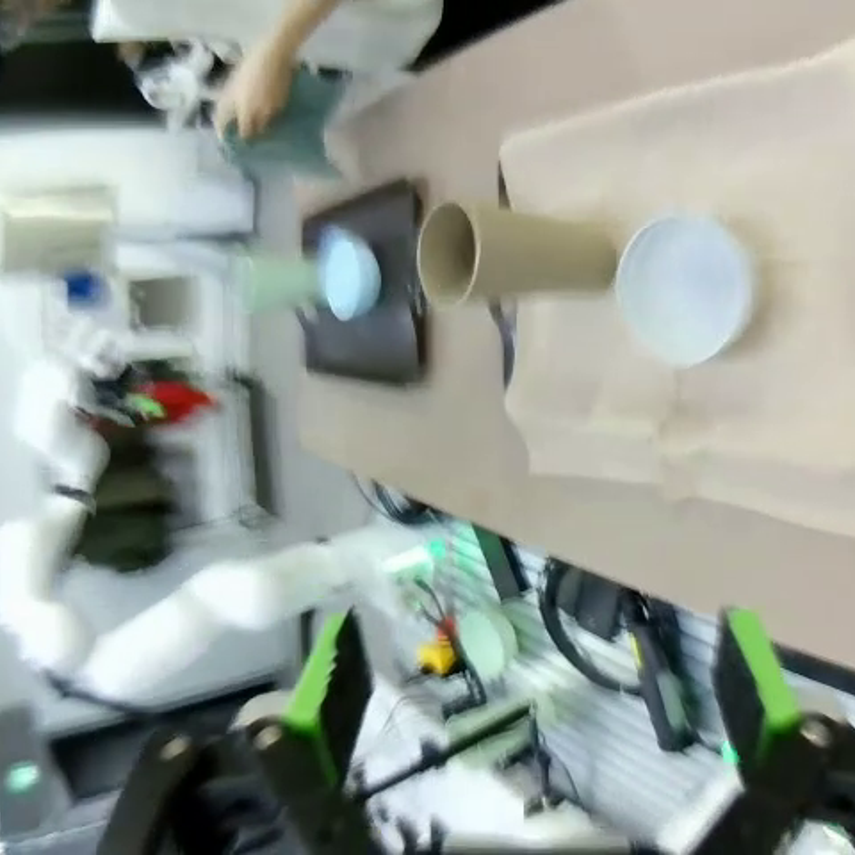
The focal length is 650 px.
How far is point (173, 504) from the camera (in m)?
4.156
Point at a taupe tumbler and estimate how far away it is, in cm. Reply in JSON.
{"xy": [494, 236], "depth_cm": 45.3}
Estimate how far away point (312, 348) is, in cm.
110.4
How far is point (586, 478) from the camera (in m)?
0.640
